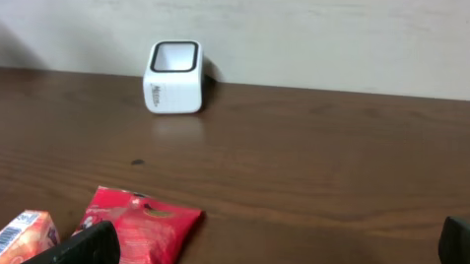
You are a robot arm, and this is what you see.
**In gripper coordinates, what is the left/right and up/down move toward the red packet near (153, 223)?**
Left by 0.103 meters; down by 0.112 meters.

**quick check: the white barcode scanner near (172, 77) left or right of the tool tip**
Left.

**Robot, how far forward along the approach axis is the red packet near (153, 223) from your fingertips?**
0.141 meters.

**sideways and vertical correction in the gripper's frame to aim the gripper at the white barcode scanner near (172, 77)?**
Left by 0.154 meters; down by 0.053 meters.

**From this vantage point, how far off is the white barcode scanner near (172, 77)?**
0.478 meters.

